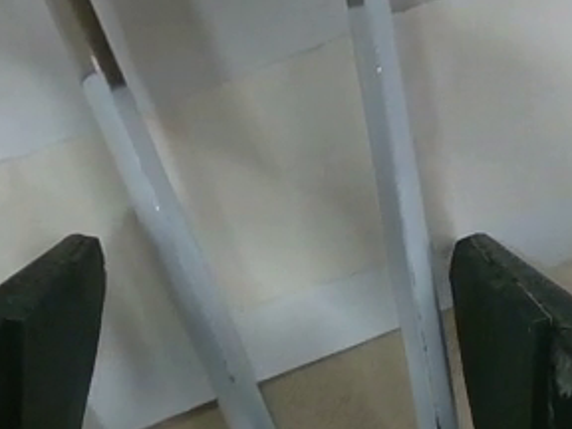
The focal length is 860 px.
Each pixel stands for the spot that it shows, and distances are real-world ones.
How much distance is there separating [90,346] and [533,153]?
8.3 cm

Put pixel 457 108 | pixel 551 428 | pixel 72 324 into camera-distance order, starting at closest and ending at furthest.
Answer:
1. pixel 551 428
2. pixel 72 324
3. pixel 457 108

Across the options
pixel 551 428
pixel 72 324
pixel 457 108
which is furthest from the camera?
pixel 457 108

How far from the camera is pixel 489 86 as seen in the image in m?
0.152

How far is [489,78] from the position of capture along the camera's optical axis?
0.152 meters

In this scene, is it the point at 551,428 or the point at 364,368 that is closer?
the point at 551,428

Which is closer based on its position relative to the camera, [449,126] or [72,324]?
[72,324]

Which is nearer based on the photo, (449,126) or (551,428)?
(551,428)

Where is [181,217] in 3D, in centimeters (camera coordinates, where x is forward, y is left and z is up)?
(15.8, 1.9, 0.0)

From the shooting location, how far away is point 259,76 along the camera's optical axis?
15.6 cm

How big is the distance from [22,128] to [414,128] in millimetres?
73

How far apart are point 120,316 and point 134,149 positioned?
0.031 metres

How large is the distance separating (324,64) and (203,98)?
0.023 metres

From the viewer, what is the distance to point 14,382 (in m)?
0.102

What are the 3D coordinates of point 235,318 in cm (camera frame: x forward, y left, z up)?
(15.8, 0.9, -1.9)

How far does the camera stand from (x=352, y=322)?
156 millimetres

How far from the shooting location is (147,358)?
6.30 inches

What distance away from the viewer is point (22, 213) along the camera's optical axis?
16.1 cm

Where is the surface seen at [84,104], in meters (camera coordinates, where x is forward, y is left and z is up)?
(0.159, 0.038, 0.021)

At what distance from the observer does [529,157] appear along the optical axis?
0.497 feet

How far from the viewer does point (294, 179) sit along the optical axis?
15.6 cm

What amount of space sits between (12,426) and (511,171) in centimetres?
9.3
